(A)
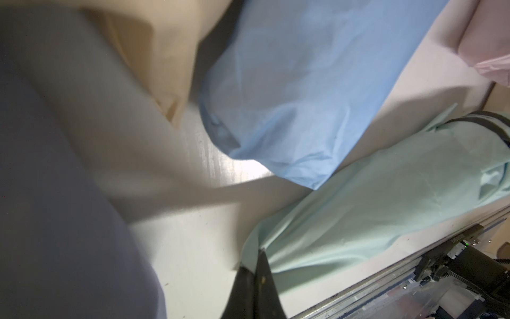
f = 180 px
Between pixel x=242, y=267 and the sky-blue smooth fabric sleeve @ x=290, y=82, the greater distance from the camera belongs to pixel x=242, y=267.
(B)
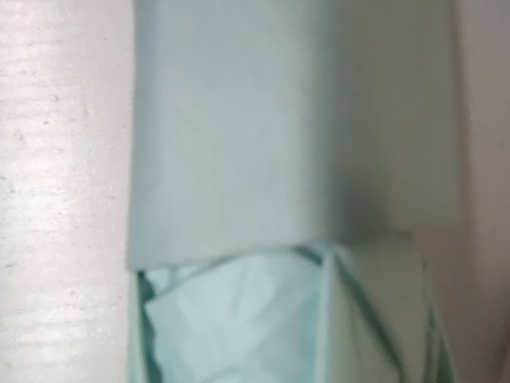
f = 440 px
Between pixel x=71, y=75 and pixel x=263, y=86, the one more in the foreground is pixel x=263, y=86.
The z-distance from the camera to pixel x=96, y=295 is 139 millimetres.
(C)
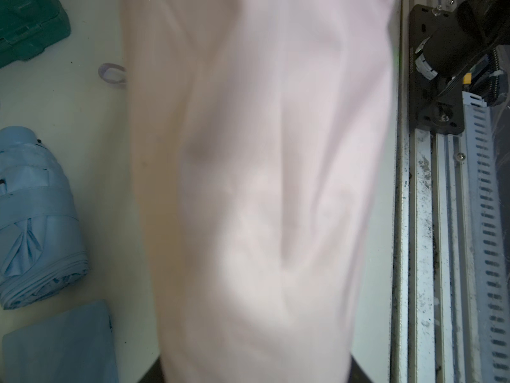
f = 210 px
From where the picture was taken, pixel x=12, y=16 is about 231 millimetres away.
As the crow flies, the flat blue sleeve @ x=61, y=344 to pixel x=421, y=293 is 351 millimetres.
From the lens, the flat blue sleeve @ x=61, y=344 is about 176 millimetres away.
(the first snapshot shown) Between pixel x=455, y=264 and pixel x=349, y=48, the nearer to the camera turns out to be pixel x=349, y=48.
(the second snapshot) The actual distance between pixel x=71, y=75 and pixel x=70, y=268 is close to 55 millimetres.
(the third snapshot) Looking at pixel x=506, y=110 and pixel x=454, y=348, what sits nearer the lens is pixel x=454, y=348.
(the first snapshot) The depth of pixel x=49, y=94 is 64 millimetres.
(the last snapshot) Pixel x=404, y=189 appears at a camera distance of 267 millimetres.
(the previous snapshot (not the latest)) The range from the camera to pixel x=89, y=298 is 139 millimetres.
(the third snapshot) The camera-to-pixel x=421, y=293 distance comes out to 238 millimetres.
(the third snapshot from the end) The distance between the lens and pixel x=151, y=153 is 86 millimetres.
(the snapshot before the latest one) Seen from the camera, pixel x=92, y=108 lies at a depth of 134 millimetres.
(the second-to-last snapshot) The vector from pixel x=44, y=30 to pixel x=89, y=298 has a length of 77 millimetres.
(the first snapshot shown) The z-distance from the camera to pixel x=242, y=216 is 125 millimetres.
